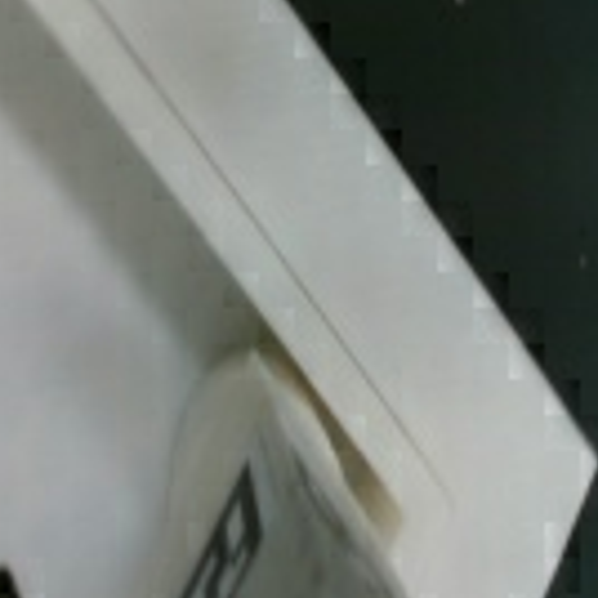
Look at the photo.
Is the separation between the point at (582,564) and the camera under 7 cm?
no
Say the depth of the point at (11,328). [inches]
Its depth is about 5.5 in.
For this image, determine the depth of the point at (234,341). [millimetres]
Its depth is about 146 mm.
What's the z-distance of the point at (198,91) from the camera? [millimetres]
Estimated at 116 mm.
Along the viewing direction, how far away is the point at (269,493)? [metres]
Maybe 0.087 m.
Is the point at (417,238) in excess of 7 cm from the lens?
yes
